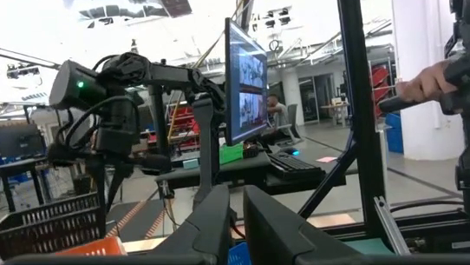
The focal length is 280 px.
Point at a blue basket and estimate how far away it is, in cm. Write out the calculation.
Location: (394, 133)
Edges: (393, 129), (396, 152)
Apparent size = sqrt((396 - 393)^2 + (152 - 129)^2) = 23 px
Actual size ≈ 39.4 cm
Depth = focal length * actual size / apparent size = 280 * 39.4 / 23 = 479.7 cm
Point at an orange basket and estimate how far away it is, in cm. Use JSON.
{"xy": [102, 248], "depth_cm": 39.0}
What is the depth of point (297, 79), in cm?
521.0
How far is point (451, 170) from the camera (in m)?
3.521
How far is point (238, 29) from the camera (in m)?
0.994
